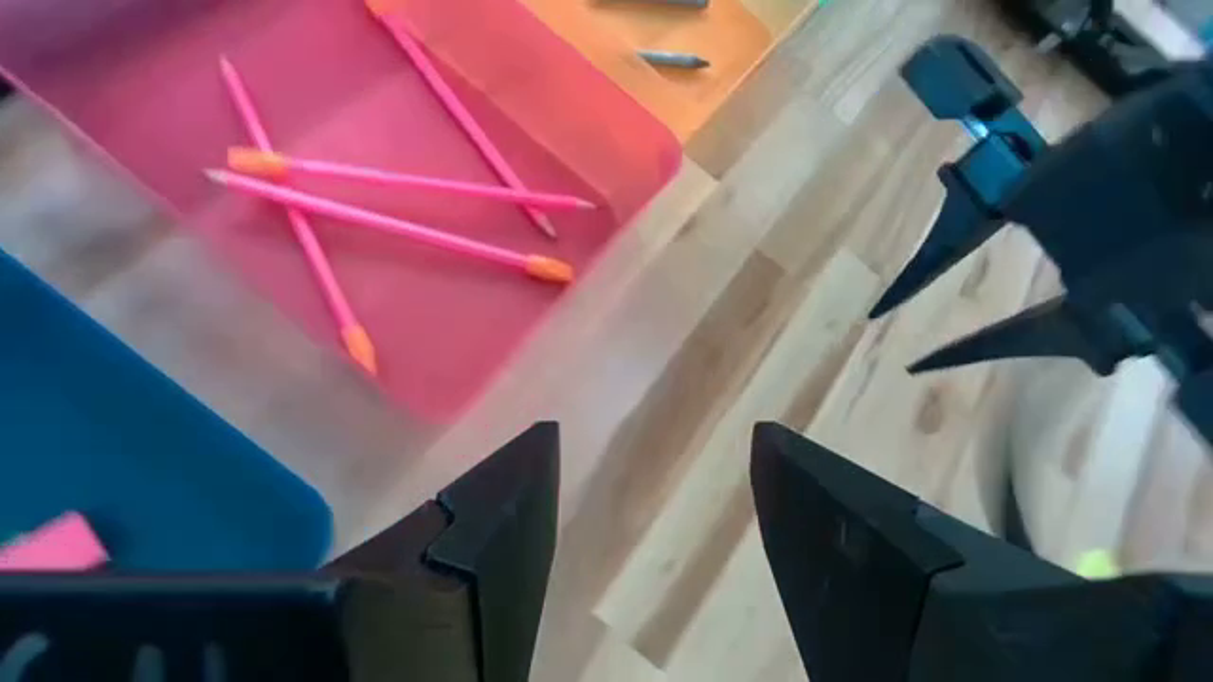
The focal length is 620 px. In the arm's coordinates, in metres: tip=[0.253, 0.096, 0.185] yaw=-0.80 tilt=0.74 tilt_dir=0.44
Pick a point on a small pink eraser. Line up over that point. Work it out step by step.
Small pink eraser: pixel (57, 548)
Where the gripper would land: (513, 525)
Offset right in the picture ≈ -0.171 m
Offset up in the picture ≈ -0.012 m
Picture right, in the arm's axes = (cos(yaw), sin(yaw)) = (cos(-0.80), sin(-0.80)) = (0.697, -0.717)
Picture up, in the arm's axes = (-sin(yaw), cos(yaw)) = (0.717, 0.697)
Move = offset right · picture right + offset up · picture up = -0.171 · (0.697, -0.717) + (-0.012) · (0.717, 0.697) = (-0.128, 0.114) m
New position = tip + move = (0.253, 0.096) + (-0.128, 0.114) = (0.125, 0.210) m
Length of the move = √((-0.128)² + 0.114²) = 0.171 m
Lined up before the move (within 0.02 m)? 0.171 ≥ 0.02, so no
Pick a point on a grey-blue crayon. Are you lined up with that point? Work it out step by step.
Grey-blue crayon: pixel (658, 57)
Where the gripper would land: (513, 525)
Offset right in the picture ≈ 0.077 m
Offset up in the picture ≈ 0.293 m
Picture right, in the arm's axes = (cos(yaw), sin(yaw)) = (cos(-0.80), sin(-0.80)) = (0.697, -0.717)
Picture up, in the arm's axes = (-sin(yaw), cos(yaw)) = (0.717, 0.697)
Move = offset right · picture right + offset up · picture up = 0.077 · (0.697, -0.717) + 0.293 · (0.717, 0.697) = (0.264, 0.149) m
New position = tip + move = (0.253, 0.096) + (0.264, 0.149) = (0.517, 0.245) m
Length of the move = √(0.264² + 0.149²) = 0.303 m
Lined up (within 0.02 m)? 0.303 ≥ 0.02, so no
